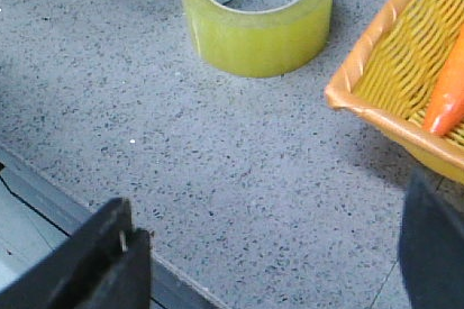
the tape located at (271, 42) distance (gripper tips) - 25.9 cm
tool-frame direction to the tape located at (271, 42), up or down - down
